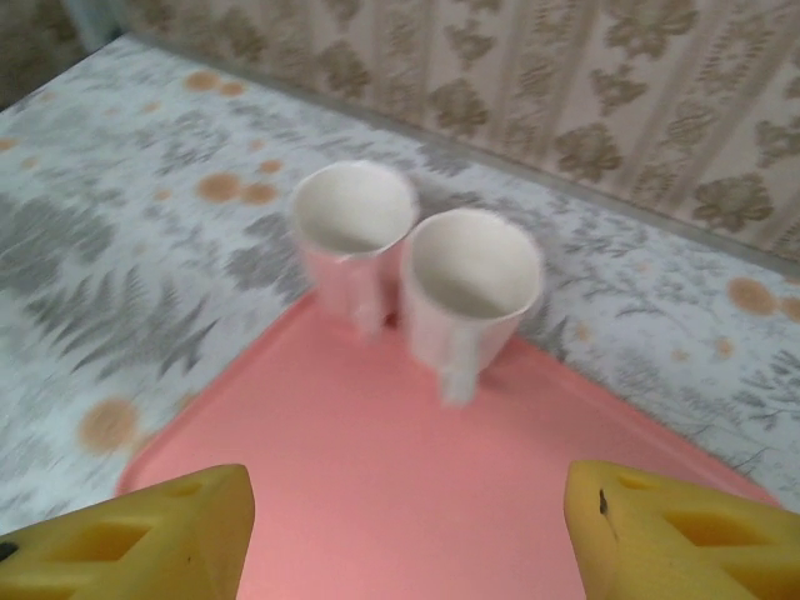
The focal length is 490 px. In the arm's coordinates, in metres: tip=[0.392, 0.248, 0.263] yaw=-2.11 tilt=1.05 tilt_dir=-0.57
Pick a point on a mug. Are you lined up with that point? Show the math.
Mug: at (470, 281)
Going straight down, the gripper lands at: (392, 592)
Gap right in the image ≈ 0.051 m
Gap up in the image ≈ 0.174 m
Image right, in the arm's axes = (cos(yaw), sin(yaw)) = (cos(-2.11), sin(-2.11)) = (-0.513, -0.858)
Image up, in the arm's axes = (-sin(yaw), cos(yaw)) = (0.858, -0.513)
Move = gap right × image right + gap up × image up = 0.051 × (-0.513, -0.858) + 0.174 × (0.858, -0.513) = (0.123, -0.133) m
Target = tip + move = (0.392, 0.248) + (0.123, -0.133) = (0.515, 0.115) m
Length of the move = √(0.123² + (-0.133)²) = 0.181 m
Lined up (within 0.02 m)? 0.181 ≥ 0.02, so no
